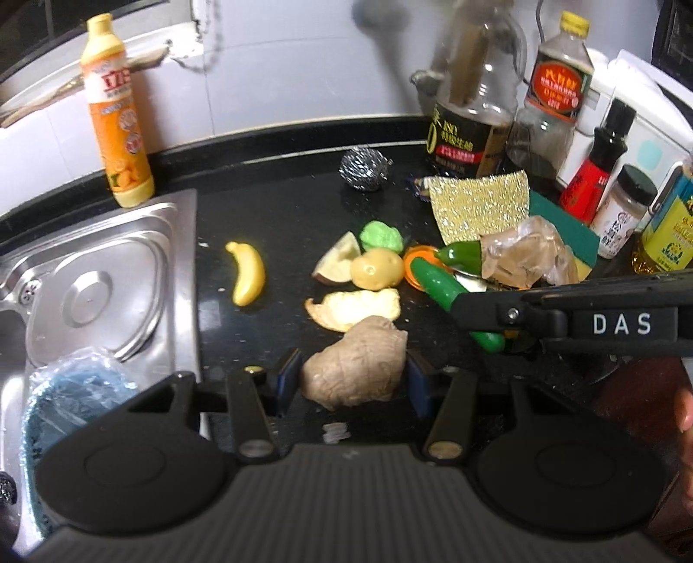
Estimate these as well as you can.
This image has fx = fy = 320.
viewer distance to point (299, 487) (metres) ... 0.049
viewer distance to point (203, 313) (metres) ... 0.251
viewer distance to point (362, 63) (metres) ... 0.352
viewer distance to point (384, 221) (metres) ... 0.336
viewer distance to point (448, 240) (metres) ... 0.304
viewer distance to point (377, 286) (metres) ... 0.254
